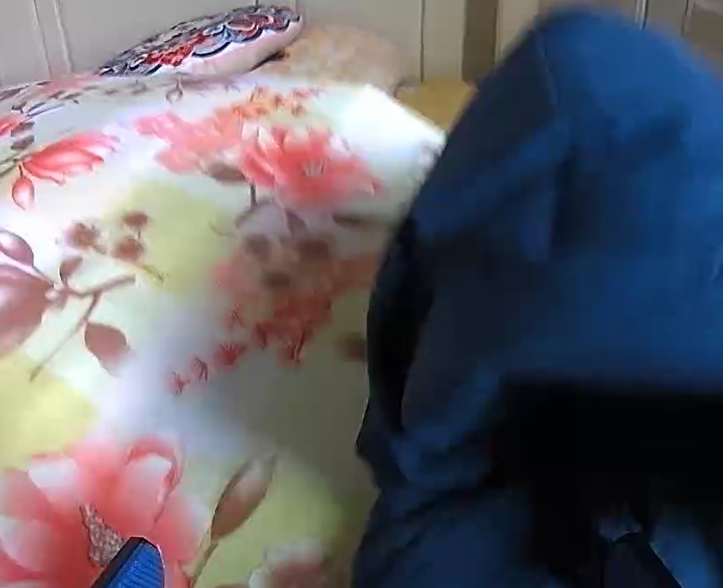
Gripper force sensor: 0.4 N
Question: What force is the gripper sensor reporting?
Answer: The gripper sensor is reporting a force of 0.4 N.

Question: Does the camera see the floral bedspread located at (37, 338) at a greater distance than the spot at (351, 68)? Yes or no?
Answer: No

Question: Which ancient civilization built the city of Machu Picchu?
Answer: The Inca

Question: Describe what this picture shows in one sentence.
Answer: A bed with a flower-patterned cover and pillows at its far end is seen beside a blurry, dark blue piece of fabric that fills much of the right side.

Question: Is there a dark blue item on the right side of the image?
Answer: Yes, a dark blue item takes up much of the right side.

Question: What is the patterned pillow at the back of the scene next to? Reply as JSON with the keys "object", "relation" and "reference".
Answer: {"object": "patterned pillow", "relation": "next to", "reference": "beige pillow"}

